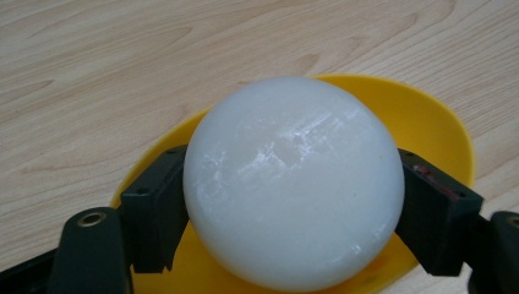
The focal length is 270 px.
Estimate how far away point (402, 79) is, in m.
0.170
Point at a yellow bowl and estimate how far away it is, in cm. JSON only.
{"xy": [424, 125], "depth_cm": 10.1}
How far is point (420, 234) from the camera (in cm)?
7.4
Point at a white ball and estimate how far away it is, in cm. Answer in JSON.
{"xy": [294, 174], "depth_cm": 6.8}
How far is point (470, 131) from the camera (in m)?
0.154
